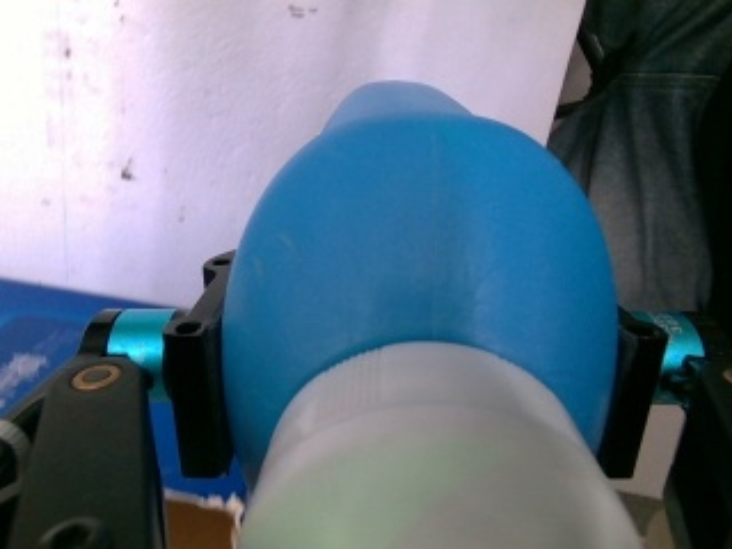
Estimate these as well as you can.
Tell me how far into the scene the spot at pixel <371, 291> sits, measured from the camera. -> 7.1 centimetres.
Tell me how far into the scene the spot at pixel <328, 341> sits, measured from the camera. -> 7.1 centimetres.
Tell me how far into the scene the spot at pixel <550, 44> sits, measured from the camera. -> 29.4 centimetres.
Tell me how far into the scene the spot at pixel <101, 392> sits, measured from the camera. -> 6.9 centimetres.
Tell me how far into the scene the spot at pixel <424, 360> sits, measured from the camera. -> 6.4 centimetres.
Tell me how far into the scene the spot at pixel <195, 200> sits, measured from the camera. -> 31.6 centimetres.
